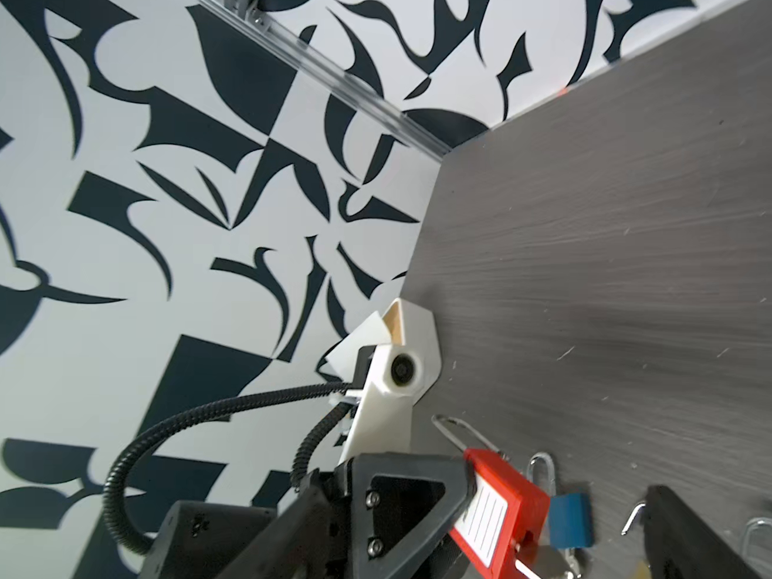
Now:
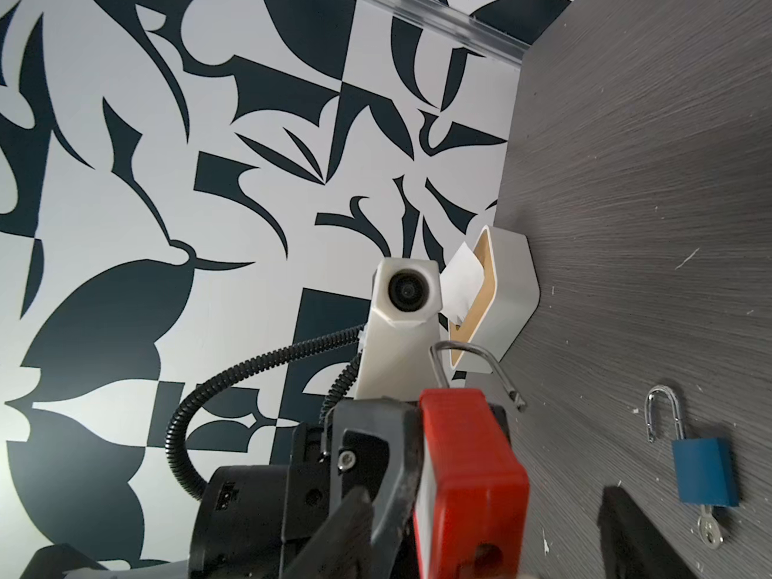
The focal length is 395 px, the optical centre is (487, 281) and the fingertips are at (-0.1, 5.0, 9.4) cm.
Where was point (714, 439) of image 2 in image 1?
[578, 495]
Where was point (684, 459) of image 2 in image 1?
[556, 511]
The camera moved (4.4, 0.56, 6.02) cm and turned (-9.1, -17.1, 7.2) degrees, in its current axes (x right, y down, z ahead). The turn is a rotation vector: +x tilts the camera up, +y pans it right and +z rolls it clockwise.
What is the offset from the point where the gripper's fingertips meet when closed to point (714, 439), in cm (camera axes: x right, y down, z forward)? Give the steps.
In image 1: (578, 495)
Lens distortion: small, but non-square pixels can throw off triangulation
Depth by eye: about 23.2 cm
Right of the camera: about 13.4 cm
Down from the camera: about 8.7 cm
From the fingertips = (right, down, depth) - fingertips = (13.4, 8.7, 23.2) - (-0.1, 5.0, 9.4) = (13.5, 3.7, 13.8) cm
Between the fingers? no
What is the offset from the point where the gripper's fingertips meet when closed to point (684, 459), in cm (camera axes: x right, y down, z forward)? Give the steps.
In image 1: (556, 511)
Lens distortion: small, but non-square pixels can throw off triangulation
Depth by eye: about 24.6 cm
Right of the camera: about 12.4 cm
Down from the camera: about 10.4 cm
From the fingertips = (right, down, depth) - fingertips = (12.4, 10.4, 24.6) - (-0.1, 5.0, 9.4) = (12.5, 5.4, 15.2) cm
Between the fingers? no
